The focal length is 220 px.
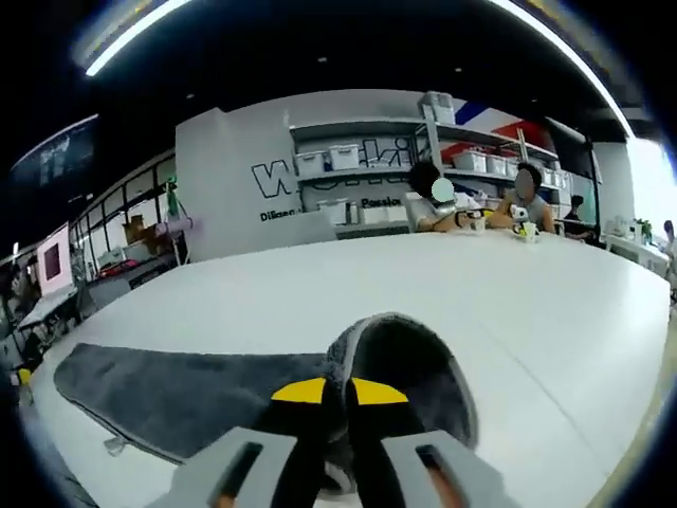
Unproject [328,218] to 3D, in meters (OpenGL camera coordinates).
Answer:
(-0.093, 0.430, -1.731)

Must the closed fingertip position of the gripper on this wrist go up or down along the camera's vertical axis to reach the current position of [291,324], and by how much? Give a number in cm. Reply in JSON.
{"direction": "down", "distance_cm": 3.3}

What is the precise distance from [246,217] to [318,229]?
4.713 ft

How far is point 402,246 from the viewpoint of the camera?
2.909 feet

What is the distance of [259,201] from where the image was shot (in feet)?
8.471

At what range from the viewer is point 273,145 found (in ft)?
7.829

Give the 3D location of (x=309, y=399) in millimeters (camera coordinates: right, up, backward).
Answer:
(-13, -54, -84)

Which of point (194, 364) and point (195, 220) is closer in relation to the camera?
point (194, 364)

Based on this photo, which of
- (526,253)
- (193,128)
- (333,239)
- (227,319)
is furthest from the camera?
(193,128)

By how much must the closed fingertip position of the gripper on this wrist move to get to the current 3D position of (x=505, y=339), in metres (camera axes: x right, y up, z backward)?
(0.220, -0.038, -0.112)

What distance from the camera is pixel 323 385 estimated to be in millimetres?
99

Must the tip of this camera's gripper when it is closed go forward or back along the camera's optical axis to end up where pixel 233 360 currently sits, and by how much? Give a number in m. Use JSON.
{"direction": "forward", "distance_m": 0.120}

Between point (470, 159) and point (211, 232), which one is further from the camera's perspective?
point (211, 232)

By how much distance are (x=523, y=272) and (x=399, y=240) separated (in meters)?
0.606

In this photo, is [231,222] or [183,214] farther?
[231,222]

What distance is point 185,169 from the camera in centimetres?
222.9

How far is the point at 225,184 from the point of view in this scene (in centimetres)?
242.8

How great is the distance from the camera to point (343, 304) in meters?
0.426

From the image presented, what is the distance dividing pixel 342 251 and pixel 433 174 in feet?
2.898

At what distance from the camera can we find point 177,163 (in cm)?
216.4

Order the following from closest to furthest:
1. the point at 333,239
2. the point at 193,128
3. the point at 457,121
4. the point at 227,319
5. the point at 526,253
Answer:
the point at 227,319
the point at 526,253
the point at 333,239
the point at 193,128
the point at 457,121

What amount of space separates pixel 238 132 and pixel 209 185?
79.0 centimetres

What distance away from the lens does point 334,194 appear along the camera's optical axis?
262.4 centimetres

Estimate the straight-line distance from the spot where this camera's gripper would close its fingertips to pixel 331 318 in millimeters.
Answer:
253

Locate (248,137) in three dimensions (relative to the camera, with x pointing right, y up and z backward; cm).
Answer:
(-118.1, 174.2, -229.4)

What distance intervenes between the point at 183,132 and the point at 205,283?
2918 mm

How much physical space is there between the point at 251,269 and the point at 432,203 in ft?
3.806
